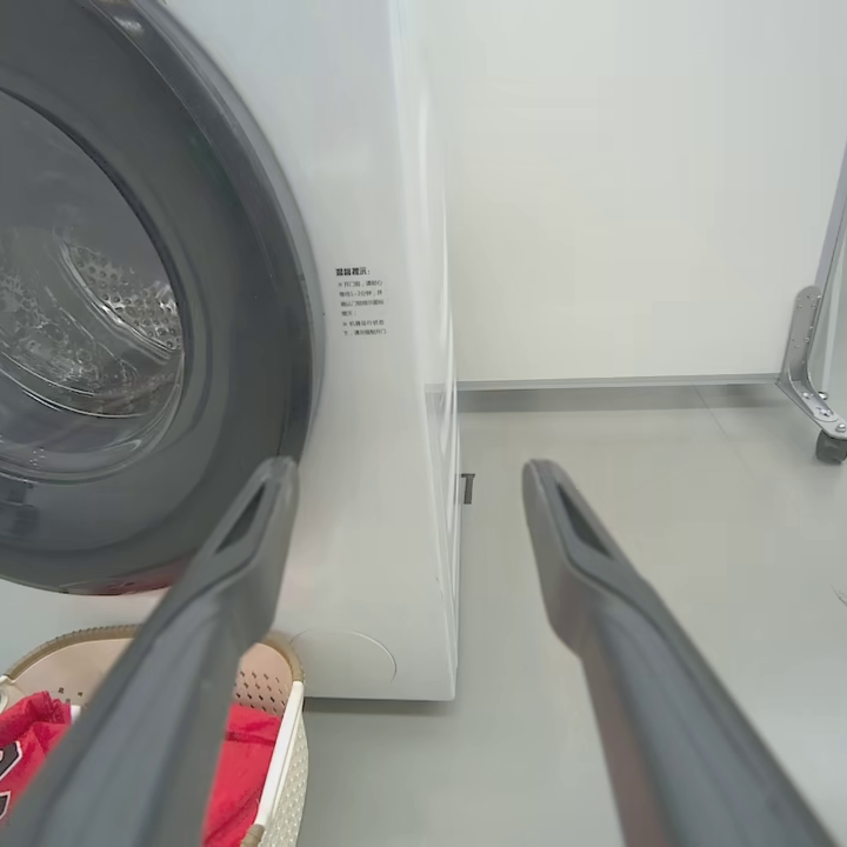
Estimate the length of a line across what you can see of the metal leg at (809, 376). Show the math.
Physical span ≈ 24.6 cm
Opposite edges: (793, 312), (831, 462)
Span in pixels = √((831 - 793)² + (462 - 312)²) = 155 px
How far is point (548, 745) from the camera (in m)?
0.516
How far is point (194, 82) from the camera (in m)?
0.258
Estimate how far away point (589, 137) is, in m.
0.796
